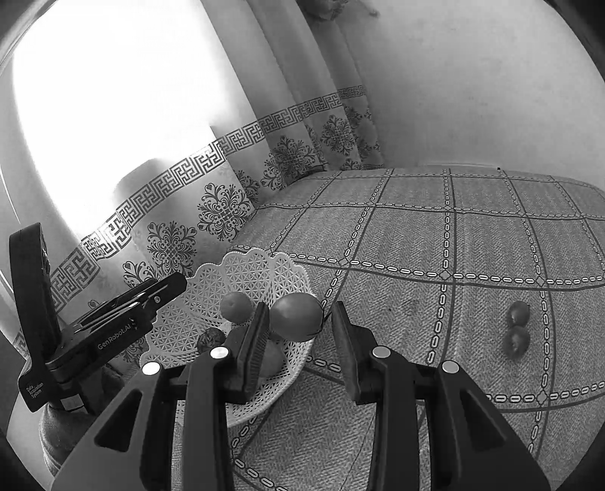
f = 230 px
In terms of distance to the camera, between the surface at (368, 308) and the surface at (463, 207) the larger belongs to the surface at (463, 207).
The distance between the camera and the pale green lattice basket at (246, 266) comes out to 289 mm.
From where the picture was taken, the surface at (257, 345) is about 89 mm away.
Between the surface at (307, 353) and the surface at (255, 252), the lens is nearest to the surface at (307, 353).
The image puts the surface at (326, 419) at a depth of 157 mm.
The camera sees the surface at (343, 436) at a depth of 140 mm.
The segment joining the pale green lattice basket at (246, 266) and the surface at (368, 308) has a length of 157 mm.
